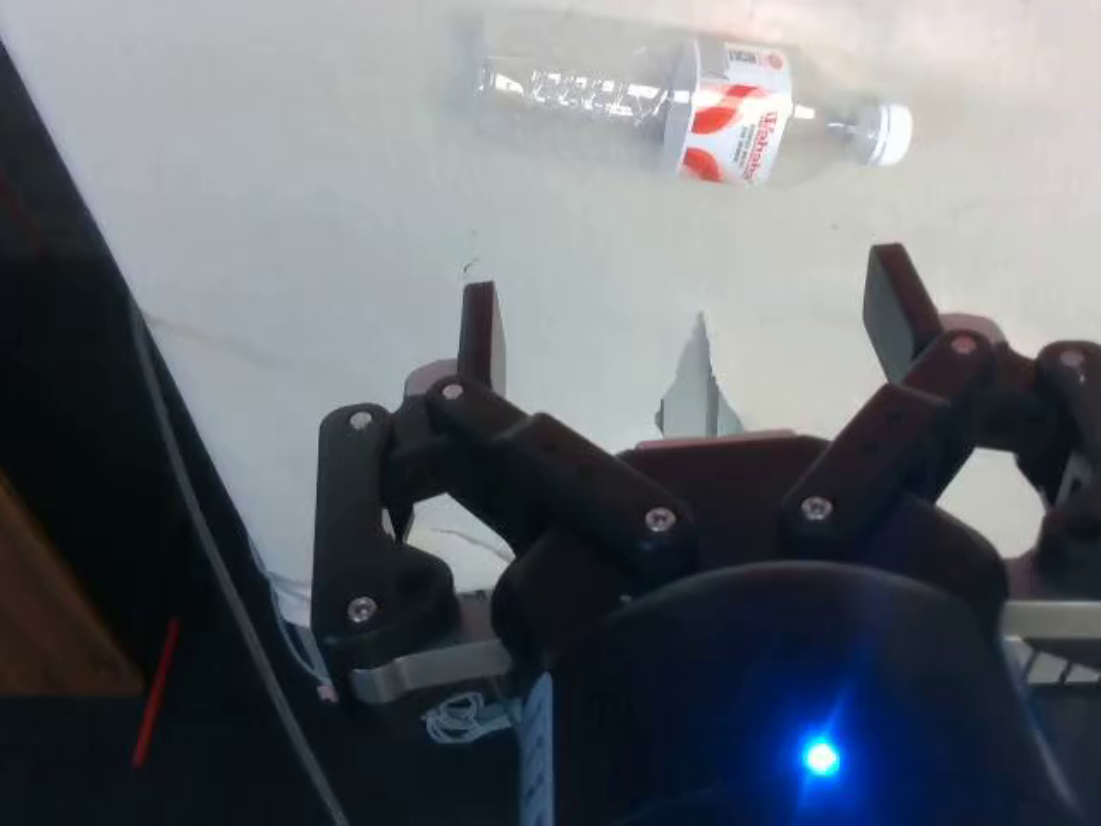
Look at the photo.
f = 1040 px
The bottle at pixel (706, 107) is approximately 70 millimeters in width.
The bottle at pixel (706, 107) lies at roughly 518 millimeters from the camera.
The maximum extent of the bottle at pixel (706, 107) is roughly 229 millimeters.
